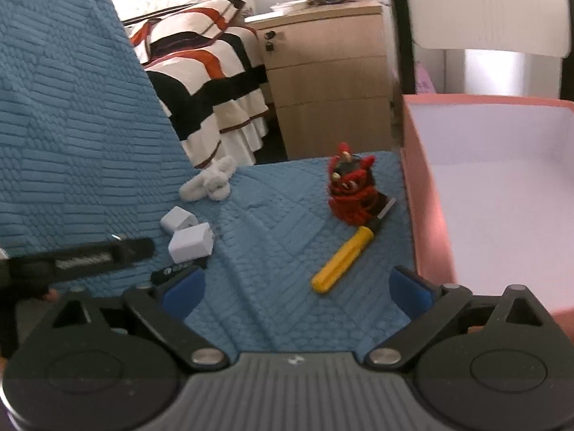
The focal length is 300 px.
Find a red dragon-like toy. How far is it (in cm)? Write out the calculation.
Position in the image: (354, 199)
Edges: (329, 184), (375, 184)
Apparent span = 375 - 329 = 46 px
Physical span ≈ 5.5 cm
Depth = focal length * physical span / apparent span = 300 * 5.5 / 46 = 35.9 cm
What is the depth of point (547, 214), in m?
0.306
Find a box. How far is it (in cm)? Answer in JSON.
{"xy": [513, 182], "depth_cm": 36.7}
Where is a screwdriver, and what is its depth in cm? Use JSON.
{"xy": [350, 251], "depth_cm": 32.6}
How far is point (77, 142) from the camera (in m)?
0.305
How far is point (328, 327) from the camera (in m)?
0.276
